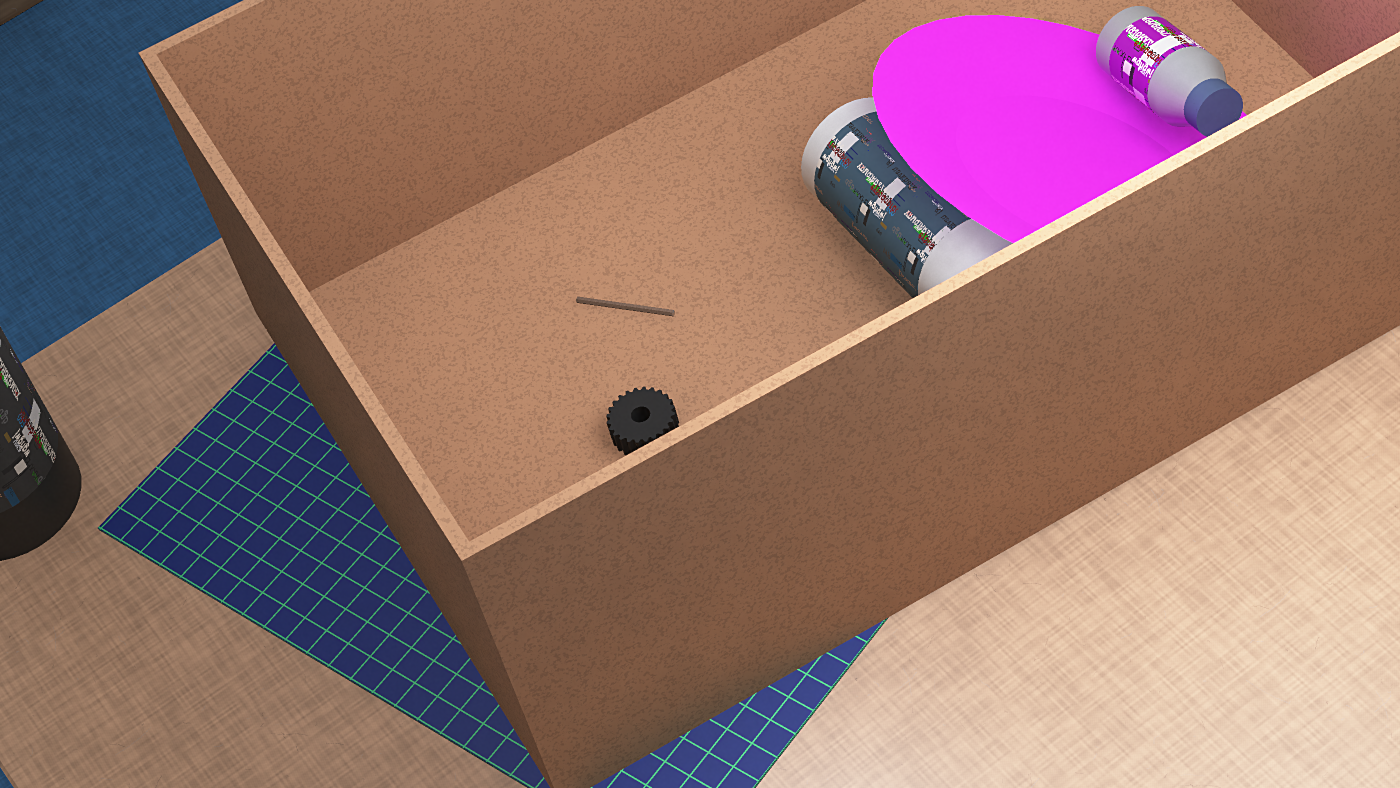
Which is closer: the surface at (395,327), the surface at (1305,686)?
The surface at (1305,686).

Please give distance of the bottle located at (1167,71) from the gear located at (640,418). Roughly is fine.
About 0.3 m.

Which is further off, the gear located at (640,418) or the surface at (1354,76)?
The gear located at (640,418).

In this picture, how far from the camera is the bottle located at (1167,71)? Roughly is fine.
About 1.6 m.

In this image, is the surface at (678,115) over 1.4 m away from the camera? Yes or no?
Yes.

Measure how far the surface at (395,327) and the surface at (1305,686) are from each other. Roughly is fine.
About 0.6 m.

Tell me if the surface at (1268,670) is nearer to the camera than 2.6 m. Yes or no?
Yes.

